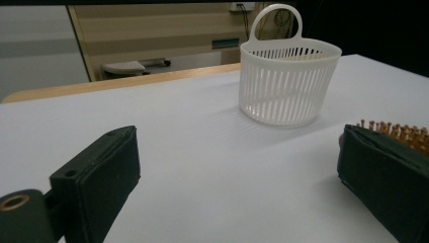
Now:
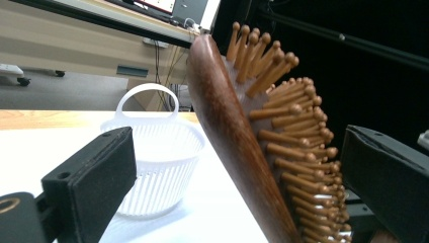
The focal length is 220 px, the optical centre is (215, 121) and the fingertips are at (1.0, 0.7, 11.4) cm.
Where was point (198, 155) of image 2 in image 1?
[338, 57]
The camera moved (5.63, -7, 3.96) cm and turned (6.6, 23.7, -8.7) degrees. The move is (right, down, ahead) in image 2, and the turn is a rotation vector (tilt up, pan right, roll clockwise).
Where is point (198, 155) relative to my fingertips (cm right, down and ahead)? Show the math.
Same point in image 1: (338, 57)
Lens distortion: small
Without the rotation = (338, 57) rotated by (-6.6, -23.7, 8.7) degrees = (240, 100)
Disparity in y = 100 - 155 = -55 px
Pixels from centre = 100 - 121 = -21 px
Depth = (focal length * move down - pixels from centre * move ahead) / disparity = (220 * (-7) - (-21) * 3.96) / (-55) = (-1540 - (-83.16)) / (-55) = -1456.84 / (-55) = 26.5 cm
Right of the camera = (x - centre x) * depth / focal length = (198 - 215) * 26.5 / 220 = -2.0 cm
Down from the camera = (y - centre y) * depth / focal length = (155 - 121) * 26.5 / 220 = 4.1 cm
Offset = (right, down, depth) - fingertips = (-2.0, 4.1, 26.5) - (1.0, 0.7, 11.4) = (-3.0, 3.4, 15.1) cm
Is that point where the fingertips would close? no
